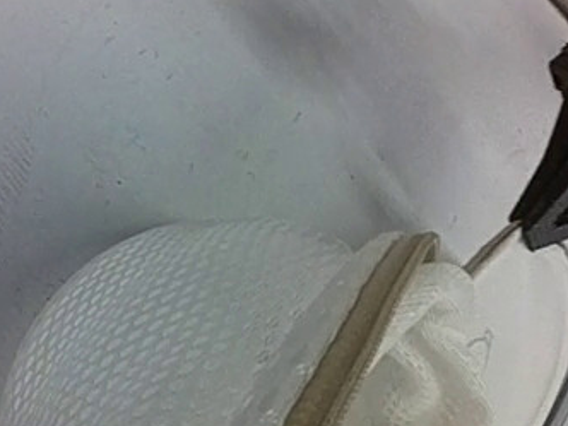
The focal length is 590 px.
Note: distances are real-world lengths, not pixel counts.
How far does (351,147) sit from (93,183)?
0.14m

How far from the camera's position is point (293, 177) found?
0.30m

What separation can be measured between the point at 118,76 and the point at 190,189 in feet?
0.21

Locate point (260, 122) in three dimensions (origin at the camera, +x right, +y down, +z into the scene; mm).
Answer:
(-12, -46, 297)

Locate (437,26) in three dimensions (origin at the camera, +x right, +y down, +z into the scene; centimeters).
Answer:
(11.1, -13.4, 39.9)

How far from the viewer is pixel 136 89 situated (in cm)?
26.7

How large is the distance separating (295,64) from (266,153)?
62mm

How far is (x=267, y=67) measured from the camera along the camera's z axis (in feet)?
1.01

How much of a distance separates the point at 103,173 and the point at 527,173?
0.30 meters

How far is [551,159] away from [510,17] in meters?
0.26

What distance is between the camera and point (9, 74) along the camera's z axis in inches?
9.36

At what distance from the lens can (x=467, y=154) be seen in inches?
14.69

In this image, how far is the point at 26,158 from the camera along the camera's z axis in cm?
23.2

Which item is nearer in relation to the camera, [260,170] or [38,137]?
[38,137]

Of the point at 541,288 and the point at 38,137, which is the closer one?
the point at 38,137

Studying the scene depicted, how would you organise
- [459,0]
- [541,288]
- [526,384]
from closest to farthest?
[526,384] → [541,288] → [459,0]

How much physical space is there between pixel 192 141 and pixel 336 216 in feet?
0.28

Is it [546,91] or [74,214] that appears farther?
[546,91]

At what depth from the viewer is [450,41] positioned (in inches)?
15.80

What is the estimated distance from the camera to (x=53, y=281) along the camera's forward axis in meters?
0.22

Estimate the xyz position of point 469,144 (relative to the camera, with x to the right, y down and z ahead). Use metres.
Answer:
(0.124, -0.046, 0.377)

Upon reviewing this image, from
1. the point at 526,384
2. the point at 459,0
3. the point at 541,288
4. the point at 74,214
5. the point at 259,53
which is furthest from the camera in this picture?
the point at 459,0

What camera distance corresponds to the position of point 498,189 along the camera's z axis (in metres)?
0.38
